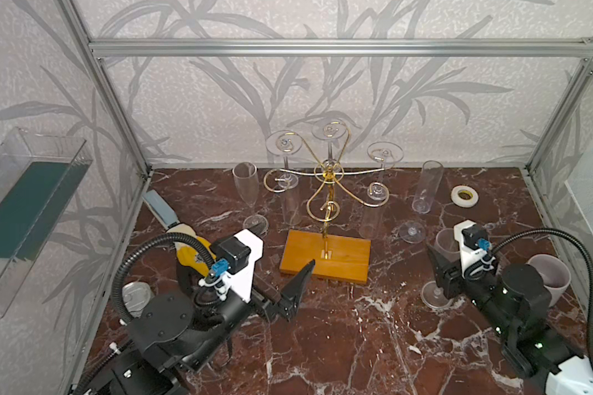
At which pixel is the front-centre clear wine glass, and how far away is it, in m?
(430, 171), 0.915 m
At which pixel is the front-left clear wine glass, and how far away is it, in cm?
(246, 174), 94.2 cm
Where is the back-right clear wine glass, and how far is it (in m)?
(385, 154), 0.802 m
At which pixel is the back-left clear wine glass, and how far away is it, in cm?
(284, 144), 80.1 cm
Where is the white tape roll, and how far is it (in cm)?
(463, 196), 115.9 cm
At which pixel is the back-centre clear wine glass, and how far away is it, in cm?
(333, 131), 82.6 cm
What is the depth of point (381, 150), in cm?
80.3
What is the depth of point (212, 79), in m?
1.054
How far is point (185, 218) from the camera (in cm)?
110.8
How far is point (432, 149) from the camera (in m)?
1.249
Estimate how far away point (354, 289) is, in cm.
97.7
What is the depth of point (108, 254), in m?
1.091
